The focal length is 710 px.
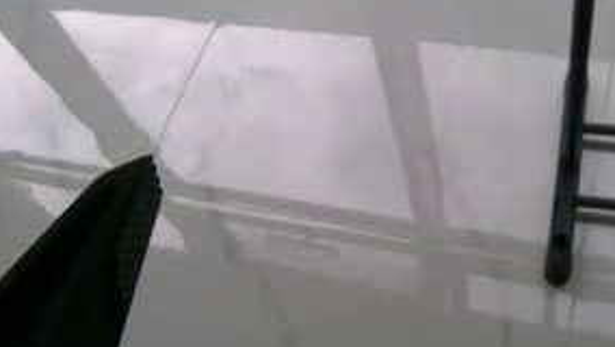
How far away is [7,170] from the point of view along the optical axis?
1357 mm

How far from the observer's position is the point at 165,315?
1135 millimetres

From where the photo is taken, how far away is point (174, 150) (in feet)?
4.354

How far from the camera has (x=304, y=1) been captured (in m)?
1.475

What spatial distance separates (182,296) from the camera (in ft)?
3.773

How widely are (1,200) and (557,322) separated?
3.220 feet

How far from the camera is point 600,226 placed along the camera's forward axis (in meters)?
1.090

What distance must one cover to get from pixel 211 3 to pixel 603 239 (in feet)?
3.046

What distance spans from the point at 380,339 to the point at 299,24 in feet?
2.247

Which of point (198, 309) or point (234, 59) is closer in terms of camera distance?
point (198, 309)

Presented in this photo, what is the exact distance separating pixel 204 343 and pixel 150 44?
0.683 m

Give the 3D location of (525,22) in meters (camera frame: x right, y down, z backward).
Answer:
(0.417, -0.287, -1.331)

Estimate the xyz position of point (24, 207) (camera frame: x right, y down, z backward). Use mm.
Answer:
(-497, 61, -1299)

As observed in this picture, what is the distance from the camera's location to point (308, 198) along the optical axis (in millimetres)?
1213

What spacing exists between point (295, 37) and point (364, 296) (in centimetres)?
57.6

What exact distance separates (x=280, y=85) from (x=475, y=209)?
1.491 feet

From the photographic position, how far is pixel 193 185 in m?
1.271

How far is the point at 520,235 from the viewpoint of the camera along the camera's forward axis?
1.100 metres

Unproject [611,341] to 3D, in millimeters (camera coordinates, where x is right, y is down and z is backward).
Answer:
(440, 243, -980)
